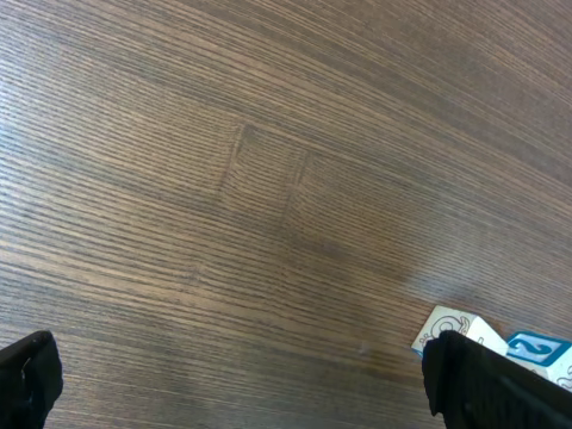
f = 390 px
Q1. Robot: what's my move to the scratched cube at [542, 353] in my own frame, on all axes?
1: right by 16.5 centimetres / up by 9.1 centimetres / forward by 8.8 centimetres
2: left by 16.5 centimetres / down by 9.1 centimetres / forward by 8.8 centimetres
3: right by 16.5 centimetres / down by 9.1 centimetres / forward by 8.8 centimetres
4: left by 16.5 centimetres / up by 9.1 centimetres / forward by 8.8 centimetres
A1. 3: right by 16.5 centimetres / down by 9.1 centimetres / forward by 8.8 centimetres

